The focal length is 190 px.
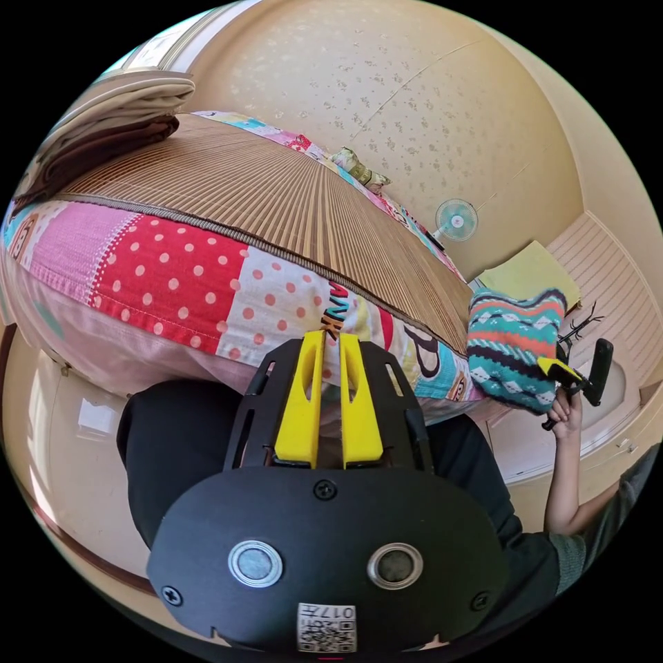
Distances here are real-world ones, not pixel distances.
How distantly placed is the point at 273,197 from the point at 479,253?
337.6 cm

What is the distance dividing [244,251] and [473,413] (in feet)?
2.893

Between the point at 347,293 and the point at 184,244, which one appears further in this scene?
the point at 347,293

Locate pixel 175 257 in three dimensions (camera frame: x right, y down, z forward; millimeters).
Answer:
(-157, -80, 144)

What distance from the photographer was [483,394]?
0.525 meters

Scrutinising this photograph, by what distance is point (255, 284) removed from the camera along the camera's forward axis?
18.9 centimetres

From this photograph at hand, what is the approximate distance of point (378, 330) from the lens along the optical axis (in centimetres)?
28.5

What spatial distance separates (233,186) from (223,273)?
0.771ft

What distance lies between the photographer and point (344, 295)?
26.6 cm

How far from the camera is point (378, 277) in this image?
1.254ft

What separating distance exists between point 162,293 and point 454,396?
57.0 centimetres

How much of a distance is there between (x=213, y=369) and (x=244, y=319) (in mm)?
61

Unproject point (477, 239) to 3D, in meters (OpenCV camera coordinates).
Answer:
(2.120, -1.467, 2.222)

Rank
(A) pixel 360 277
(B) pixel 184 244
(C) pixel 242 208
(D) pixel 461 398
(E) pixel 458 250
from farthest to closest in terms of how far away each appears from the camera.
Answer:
(E) pixel 458 250 > (D) pixel 461 398 > (A) pixel 360 277 > (C) pixel 242 208 > (B) pixel 184 244

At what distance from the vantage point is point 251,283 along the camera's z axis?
187mm

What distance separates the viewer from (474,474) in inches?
15.87

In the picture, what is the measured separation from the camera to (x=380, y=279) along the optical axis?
1.256ft

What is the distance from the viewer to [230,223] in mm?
202

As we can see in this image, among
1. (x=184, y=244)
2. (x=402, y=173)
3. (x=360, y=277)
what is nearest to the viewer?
(x=184, y=244)

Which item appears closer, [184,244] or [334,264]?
[184,244]

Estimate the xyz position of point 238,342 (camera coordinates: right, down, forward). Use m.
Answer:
(-0.093, 0.004, 0.175)

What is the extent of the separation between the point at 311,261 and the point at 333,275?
0.037 meters
